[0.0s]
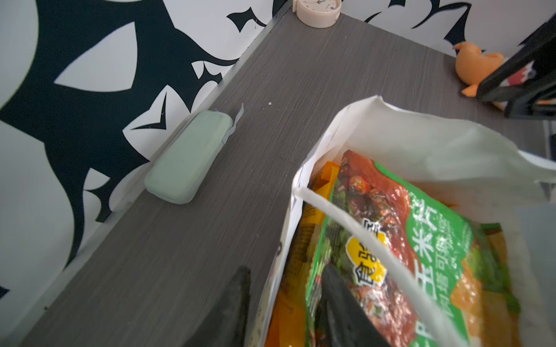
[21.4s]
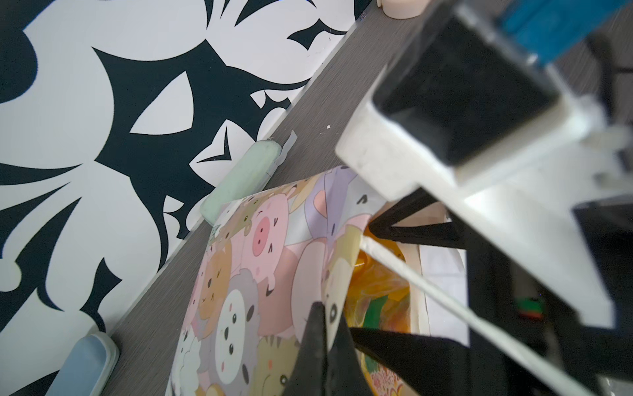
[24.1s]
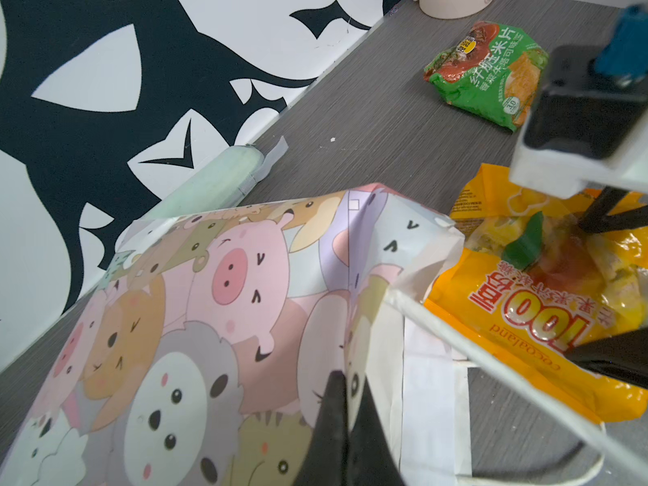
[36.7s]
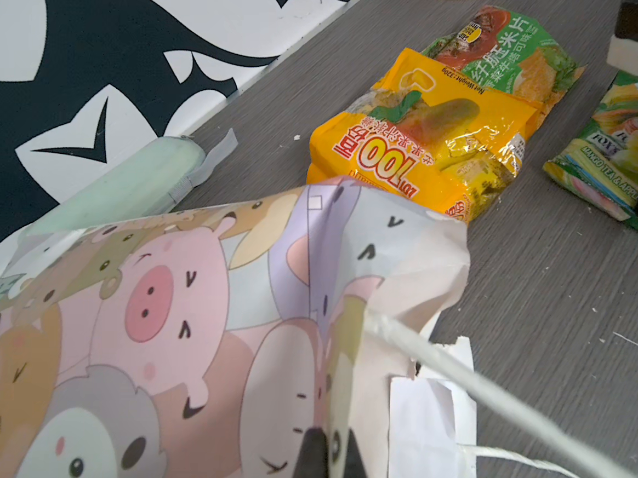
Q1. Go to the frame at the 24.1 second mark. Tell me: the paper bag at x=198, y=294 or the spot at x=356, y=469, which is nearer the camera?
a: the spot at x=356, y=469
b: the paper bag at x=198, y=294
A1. a

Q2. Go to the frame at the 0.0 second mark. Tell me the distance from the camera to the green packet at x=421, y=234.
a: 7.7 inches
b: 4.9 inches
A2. b

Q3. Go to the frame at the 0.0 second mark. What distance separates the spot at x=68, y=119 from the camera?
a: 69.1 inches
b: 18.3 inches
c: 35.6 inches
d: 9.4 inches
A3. d

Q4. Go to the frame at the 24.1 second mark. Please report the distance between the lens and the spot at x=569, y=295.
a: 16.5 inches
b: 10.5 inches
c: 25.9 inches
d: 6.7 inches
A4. d

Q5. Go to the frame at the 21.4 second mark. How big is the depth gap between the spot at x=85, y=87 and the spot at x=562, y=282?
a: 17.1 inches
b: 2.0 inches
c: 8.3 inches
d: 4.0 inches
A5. c

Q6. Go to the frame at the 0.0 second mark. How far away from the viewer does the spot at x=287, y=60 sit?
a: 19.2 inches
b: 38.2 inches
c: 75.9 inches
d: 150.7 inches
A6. a

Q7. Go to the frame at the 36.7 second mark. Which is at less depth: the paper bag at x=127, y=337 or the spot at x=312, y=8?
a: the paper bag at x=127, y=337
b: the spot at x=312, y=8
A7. a

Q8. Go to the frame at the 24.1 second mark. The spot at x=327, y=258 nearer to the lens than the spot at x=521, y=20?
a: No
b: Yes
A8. b

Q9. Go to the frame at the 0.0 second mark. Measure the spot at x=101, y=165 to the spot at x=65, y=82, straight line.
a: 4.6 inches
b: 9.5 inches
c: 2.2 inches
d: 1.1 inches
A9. a

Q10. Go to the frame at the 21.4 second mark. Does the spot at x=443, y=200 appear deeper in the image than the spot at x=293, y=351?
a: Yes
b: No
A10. b

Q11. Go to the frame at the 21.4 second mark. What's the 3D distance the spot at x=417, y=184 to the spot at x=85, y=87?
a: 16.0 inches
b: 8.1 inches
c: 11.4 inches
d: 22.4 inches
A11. a

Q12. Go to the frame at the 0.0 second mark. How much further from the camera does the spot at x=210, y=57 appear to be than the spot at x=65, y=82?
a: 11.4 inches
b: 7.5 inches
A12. b

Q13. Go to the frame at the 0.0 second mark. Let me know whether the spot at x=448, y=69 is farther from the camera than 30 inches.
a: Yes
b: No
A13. b

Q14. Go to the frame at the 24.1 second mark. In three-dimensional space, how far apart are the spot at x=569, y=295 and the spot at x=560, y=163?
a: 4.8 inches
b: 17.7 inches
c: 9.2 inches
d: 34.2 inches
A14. a

